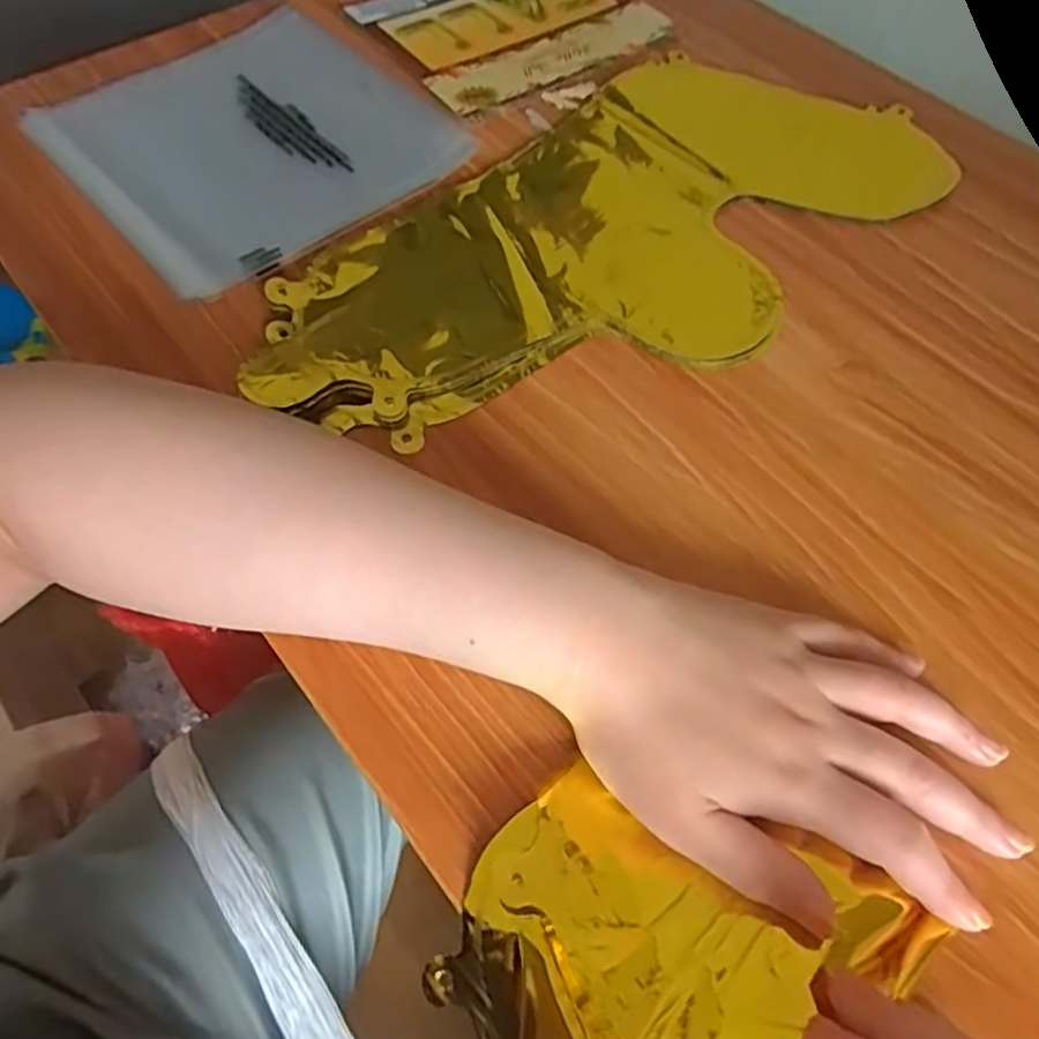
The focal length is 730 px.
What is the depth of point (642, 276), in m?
0.40
